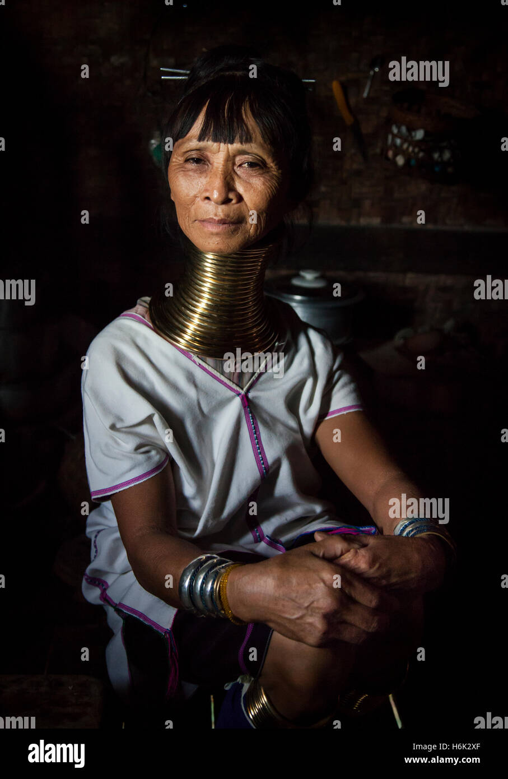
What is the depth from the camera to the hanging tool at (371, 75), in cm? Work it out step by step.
Opposite edges: (381, 56), (362, 97)
Actual size across the view ≈ 24.0 cm
Size in pixels = √((381 - 362)² + (97 - 56)²) = 45 px
Focal length ≈ 610 px
Depth = focal length × actual size / size in pixels = 610 × 24.0 / 45 = 325.3 cm
